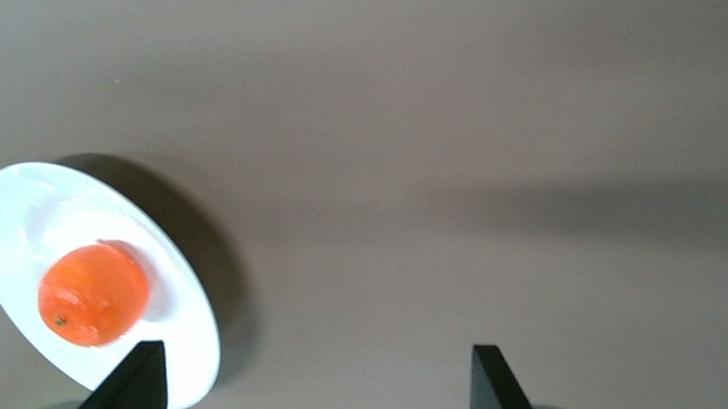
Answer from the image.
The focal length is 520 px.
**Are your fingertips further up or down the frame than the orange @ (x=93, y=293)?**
Down

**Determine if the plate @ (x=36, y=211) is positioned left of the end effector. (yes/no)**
Yes

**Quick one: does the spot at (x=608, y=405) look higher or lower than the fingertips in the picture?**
Lower

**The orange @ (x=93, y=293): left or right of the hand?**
Left

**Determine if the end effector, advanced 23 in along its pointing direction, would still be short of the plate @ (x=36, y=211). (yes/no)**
No

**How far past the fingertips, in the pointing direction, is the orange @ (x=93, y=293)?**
Approx. 0.193 m

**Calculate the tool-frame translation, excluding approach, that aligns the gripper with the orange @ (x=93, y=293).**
Left: 0.172 m, down: 0.051 m

